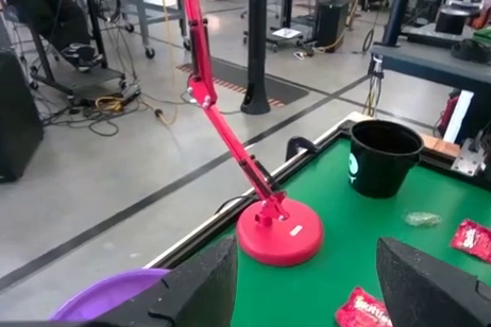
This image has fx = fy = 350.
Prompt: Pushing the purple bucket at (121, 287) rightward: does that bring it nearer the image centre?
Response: yes

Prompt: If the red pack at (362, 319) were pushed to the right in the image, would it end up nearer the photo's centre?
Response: no

